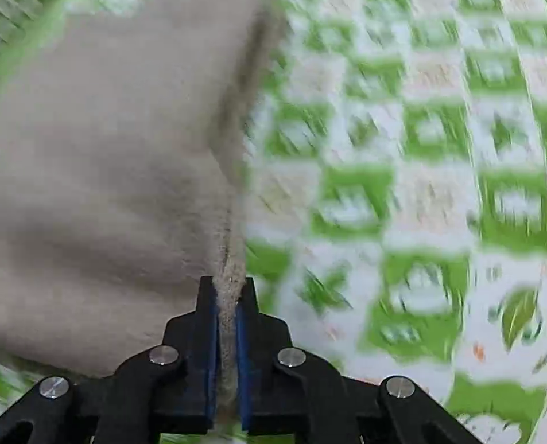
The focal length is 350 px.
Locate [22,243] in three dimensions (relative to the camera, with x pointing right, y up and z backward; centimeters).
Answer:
(-12.0, -1.3, -13.9)

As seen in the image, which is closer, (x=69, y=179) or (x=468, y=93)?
(x=69, y=179)

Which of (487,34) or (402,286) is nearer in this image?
(402,286)

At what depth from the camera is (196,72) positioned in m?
0.164

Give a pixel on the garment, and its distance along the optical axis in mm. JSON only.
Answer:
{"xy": [89, 162], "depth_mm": 144}

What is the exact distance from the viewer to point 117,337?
0.126 meters

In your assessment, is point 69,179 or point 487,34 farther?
point 487,34

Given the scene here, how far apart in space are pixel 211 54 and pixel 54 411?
174 millimetres

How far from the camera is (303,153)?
0.194 m

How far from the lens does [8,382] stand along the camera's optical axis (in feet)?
0.514

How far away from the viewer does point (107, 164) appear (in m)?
0.142

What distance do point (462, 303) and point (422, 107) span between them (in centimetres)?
11.3

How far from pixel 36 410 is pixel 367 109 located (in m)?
0.206

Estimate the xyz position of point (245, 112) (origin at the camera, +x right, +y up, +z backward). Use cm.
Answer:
(-1.6, 6.7, -20.8)

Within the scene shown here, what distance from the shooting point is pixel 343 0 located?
25.0 centimetres

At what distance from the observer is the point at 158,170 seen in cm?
13.9

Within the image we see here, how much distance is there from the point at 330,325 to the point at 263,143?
0.374ft

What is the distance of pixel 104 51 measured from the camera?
0.620 ft
